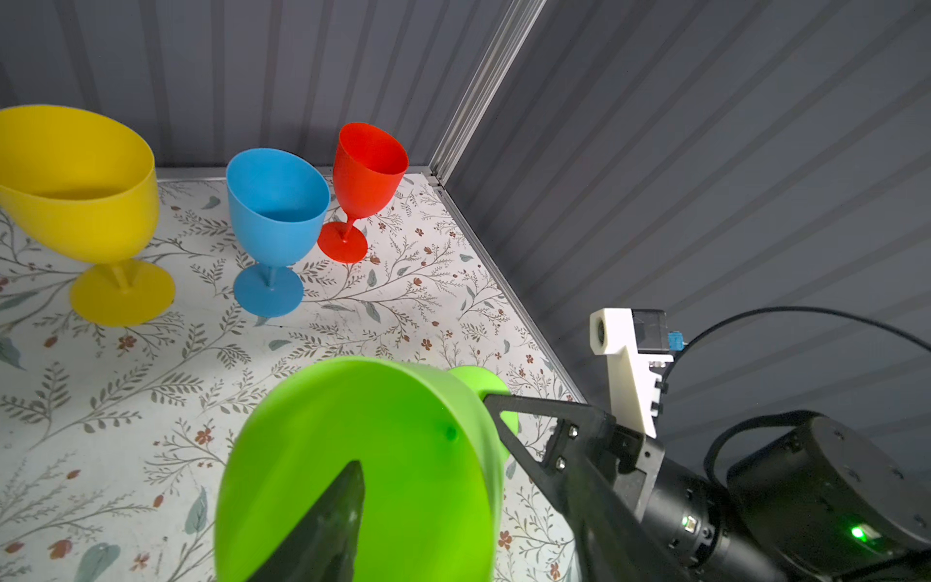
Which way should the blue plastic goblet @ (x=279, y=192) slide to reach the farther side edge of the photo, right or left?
right
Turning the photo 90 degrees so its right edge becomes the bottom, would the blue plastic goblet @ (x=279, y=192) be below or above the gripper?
above
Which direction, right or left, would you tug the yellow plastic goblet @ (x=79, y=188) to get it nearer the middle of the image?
right
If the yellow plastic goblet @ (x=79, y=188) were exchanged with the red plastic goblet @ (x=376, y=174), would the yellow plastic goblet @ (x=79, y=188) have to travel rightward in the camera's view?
yes
